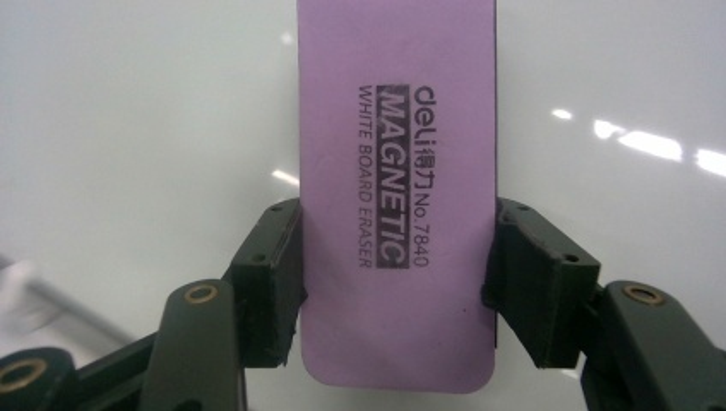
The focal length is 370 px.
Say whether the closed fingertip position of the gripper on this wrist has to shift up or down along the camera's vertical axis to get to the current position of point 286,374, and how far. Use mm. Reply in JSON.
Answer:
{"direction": "down", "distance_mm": 68}

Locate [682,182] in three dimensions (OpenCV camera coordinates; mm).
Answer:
(112, -8, 129)

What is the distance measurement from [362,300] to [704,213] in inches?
4.92

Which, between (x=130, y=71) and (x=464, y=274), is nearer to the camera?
(x=464, y=274)

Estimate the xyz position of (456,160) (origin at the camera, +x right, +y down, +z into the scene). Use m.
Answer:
(0.022, -0.011, 0.084)

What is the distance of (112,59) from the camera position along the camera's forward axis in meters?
0.153

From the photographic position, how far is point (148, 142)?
0.147 metres

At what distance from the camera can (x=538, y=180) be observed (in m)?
0.141

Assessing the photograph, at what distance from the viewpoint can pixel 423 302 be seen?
3.54 inches

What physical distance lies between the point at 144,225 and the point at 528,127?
15.5 cm

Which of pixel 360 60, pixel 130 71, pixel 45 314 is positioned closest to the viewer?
pixel 360 60

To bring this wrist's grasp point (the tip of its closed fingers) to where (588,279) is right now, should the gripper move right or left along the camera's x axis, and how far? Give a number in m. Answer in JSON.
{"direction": "right", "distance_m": 0.032}

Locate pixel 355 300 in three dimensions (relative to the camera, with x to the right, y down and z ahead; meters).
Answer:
(-0.002, 0.023, 0.092)

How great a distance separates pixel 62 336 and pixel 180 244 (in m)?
0.090

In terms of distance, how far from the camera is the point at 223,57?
139 millimetres

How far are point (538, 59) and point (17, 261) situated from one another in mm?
235

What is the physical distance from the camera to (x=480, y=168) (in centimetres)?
8.4

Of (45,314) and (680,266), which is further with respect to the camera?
(45,314)

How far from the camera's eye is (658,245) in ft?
0.432

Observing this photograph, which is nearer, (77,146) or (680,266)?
(680,266)

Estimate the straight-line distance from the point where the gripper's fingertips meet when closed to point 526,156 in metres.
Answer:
0.068

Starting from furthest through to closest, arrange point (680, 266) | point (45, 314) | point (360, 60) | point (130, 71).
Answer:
point (45, 314) > point (130, 71) > point (680, 266) > point (360, 60)

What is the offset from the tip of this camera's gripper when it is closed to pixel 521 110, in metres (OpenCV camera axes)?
(0.052, -0.045, 0.030)

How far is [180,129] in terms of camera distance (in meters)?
0.143

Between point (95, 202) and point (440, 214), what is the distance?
0.146m

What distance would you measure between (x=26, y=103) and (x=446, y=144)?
189 mm

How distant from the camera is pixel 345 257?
90 millimetres
